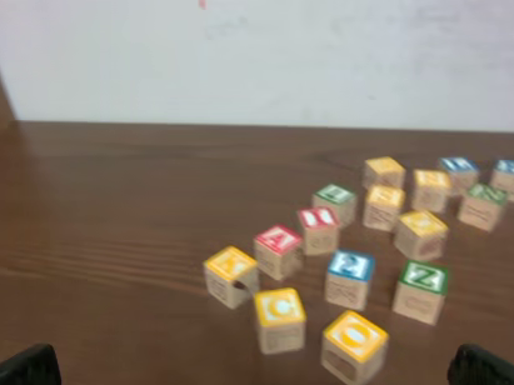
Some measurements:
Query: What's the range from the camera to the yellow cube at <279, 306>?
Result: Around 27.3 centimetres.
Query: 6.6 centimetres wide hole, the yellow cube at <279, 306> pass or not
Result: Yep
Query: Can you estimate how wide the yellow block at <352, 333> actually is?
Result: Best guess: 3.0 centimetres.
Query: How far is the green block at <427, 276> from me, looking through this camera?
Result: Somewhere near 29.0 centimetres.
